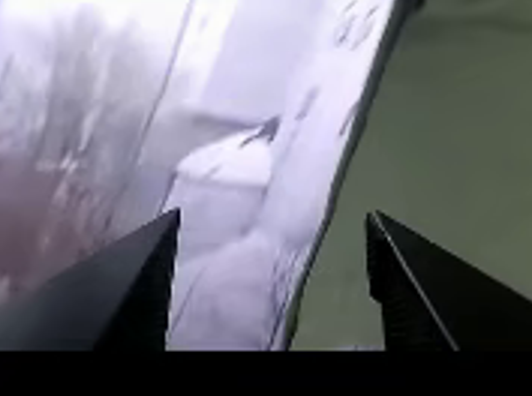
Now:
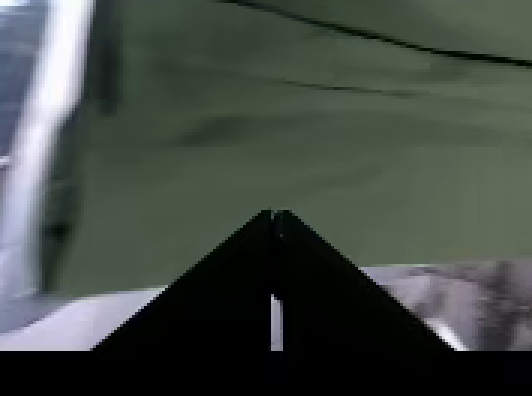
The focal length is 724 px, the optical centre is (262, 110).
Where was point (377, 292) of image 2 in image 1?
on the gripper
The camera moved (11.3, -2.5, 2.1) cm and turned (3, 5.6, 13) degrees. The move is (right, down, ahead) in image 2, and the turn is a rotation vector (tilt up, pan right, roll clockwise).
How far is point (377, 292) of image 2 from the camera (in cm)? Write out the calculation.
In image 1: it moves with the camera, so can't triangulate
Estimated depth ≈ 11.8 cm
